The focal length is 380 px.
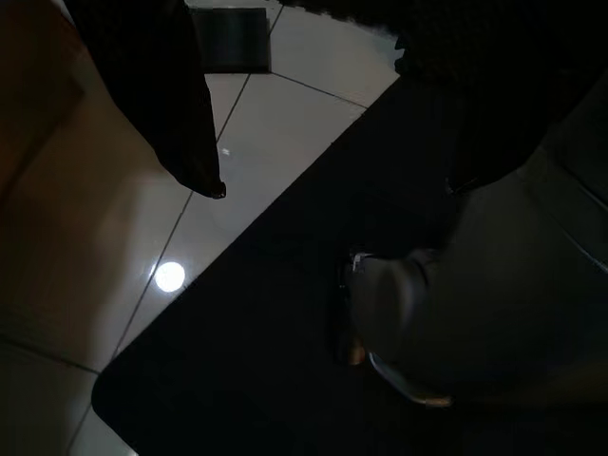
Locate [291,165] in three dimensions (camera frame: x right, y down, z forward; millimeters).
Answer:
(-22, -119, 659)

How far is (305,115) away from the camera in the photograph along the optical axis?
0.69 metres

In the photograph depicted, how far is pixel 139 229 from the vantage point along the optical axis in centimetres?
59.8

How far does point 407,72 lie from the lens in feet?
2.56

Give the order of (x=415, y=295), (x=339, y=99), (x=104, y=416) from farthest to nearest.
(x=339, y=99) → (x=104, y=416) → (x=415, y=295)

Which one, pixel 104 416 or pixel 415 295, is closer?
pixel 415 295

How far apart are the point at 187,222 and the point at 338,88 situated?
1.252 feet

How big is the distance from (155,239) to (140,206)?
0.06m

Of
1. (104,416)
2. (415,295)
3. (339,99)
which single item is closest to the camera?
(415,295)

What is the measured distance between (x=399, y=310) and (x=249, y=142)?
479 millimetres

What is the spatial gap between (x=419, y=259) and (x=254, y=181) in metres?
0.42

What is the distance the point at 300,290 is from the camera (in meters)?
0.59

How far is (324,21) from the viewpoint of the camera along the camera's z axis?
0.77 meters

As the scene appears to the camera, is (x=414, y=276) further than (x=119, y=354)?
No

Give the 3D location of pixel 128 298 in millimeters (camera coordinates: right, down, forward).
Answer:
(-263, 97, 566)

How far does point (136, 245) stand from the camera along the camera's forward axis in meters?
0.59

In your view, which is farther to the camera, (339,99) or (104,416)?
(339,99)

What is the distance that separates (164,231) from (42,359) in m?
0.24

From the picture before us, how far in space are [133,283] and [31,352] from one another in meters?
0.16

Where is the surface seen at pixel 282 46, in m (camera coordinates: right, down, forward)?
(-0.041, -0.368, 0.736)

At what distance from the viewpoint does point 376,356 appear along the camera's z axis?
0.32 meters

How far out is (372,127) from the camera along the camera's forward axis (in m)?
0.71

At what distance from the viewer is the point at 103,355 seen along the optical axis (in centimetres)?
53.8
